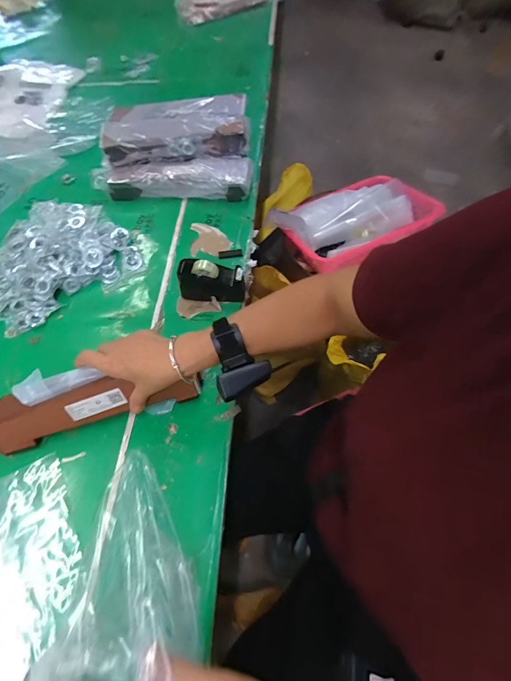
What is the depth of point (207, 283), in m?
0.579
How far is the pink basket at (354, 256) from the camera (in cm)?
89.0
